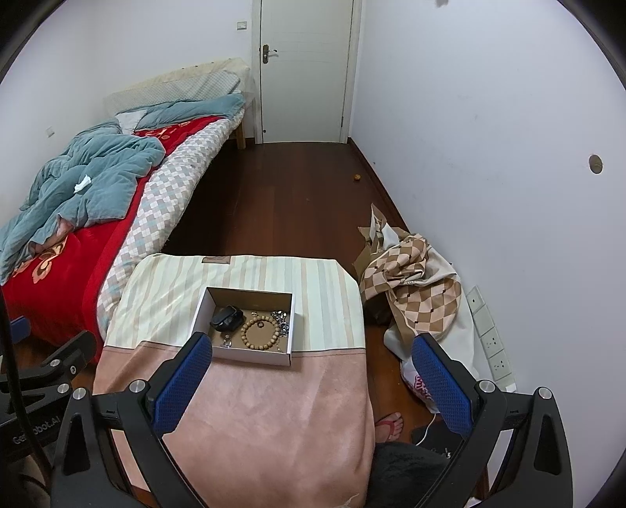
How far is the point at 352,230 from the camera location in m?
1.380

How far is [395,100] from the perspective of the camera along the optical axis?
116.2 centimetres

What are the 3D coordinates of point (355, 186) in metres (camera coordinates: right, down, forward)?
(0.329, -0.582, 1.705)

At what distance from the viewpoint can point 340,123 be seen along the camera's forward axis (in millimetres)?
2120

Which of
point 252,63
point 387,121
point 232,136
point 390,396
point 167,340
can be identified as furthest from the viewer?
point 232,136

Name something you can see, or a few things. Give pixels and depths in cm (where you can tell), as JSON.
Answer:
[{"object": "black pouch", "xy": [226, 315], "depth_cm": 42.6}, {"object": "wooden bead bracelet", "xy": [260, 333]}, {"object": "cloth-covered table", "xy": [254, 410], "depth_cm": 36.1}, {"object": "closed white door", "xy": [305, 70], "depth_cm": 166.1}, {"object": "silver chain", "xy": [283, 319]}, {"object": "shallow cardboard box", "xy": [250, 354], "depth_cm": 38.4}]

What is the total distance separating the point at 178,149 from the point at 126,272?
81.6 cm

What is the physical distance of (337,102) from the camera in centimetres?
193.4

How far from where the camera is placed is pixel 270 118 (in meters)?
2.012

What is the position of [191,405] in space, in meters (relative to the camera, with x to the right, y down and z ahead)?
(-0.222, 0.260, 0.351)

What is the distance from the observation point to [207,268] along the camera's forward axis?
1.825ft

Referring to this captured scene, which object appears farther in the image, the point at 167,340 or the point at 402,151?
the point at 402,151

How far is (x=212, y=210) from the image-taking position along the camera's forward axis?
4.729 ft

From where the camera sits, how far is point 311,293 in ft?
1.744

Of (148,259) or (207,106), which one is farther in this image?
(207,106)

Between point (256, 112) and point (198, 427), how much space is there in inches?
94.87

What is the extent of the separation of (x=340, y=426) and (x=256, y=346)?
223mm

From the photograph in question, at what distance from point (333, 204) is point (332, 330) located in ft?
3.897
